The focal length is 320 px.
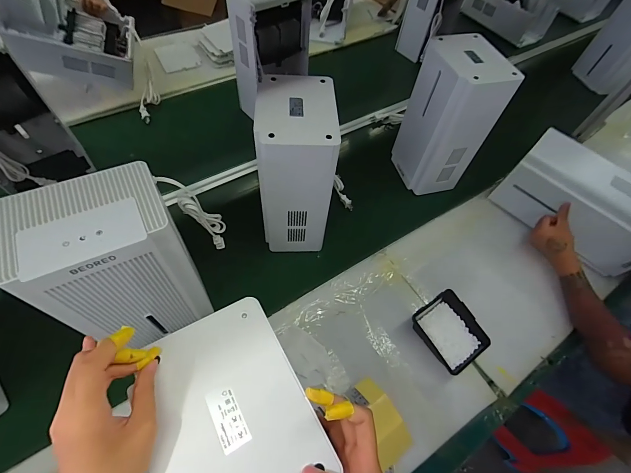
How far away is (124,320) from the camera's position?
0.518 metres

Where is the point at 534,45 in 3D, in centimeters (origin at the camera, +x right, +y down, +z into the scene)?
(101.8, -88.7, 147.9)

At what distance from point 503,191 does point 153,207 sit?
84.3cm

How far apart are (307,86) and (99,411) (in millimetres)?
566

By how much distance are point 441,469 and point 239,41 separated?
1092 mm

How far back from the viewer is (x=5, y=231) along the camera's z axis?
15.17 inches

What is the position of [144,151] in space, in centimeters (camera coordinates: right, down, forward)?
(-50.2, -24.9, 93.7)

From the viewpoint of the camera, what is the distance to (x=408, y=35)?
127.3 centimetres

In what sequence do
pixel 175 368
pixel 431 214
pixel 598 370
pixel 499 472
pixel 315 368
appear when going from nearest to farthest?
1. pixel 175 368
2. pixel 315 368
3. pixel 598 370
4. pixel 431 214
5. pixel 499 472

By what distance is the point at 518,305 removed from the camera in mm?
803

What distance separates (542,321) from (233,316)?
2.434ft

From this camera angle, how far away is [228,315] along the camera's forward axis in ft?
1.120

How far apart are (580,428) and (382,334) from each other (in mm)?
668

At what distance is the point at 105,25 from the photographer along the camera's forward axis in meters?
0.965

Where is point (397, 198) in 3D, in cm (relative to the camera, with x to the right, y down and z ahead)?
(24.5, -11.3, 95.4)

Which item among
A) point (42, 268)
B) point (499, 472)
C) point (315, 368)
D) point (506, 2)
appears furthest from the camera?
point (506, 2)

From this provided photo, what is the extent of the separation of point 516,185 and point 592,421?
2.111 ft

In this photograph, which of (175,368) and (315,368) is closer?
(175,368)

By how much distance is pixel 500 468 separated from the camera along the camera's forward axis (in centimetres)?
120.4

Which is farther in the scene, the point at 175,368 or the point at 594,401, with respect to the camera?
the point at 594,401

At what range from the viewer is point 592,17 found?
63.37 inches

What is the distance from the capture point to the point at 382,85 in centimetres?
145.1

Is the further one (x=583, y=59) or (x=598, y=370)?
(x=583, y=59)
